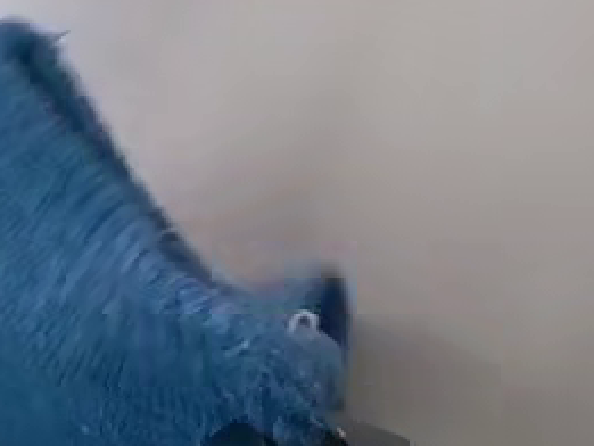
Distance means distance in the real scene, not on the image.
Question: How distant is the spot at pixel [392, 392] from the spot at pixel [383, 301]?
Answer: roughly 22 mm

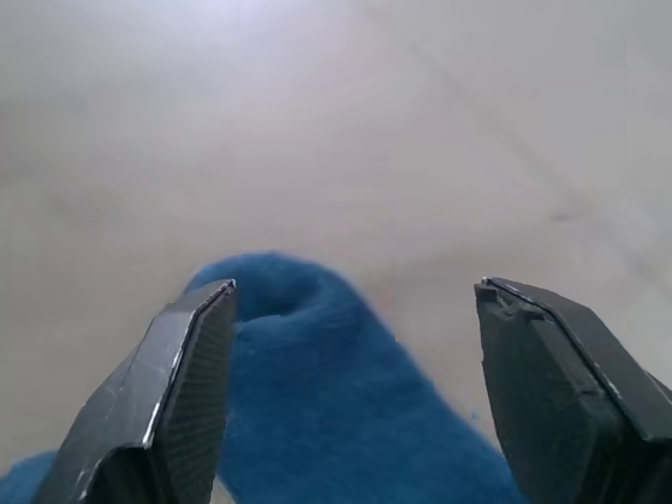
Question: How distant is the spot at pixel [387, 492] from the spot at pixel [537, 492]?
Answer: roughly 72 mm

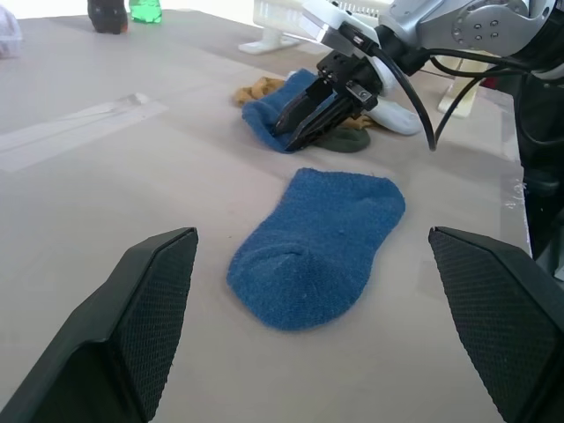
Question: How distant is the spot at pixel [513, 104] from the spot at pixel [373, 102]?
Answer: roughly 422 mm

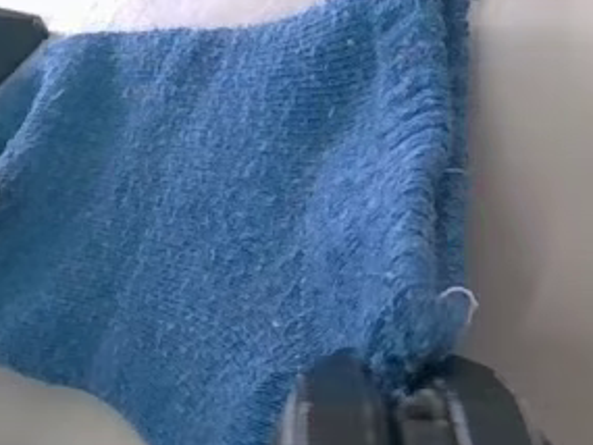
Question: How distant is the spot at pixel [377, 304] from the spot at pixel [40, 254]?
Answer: roughly 105 mm

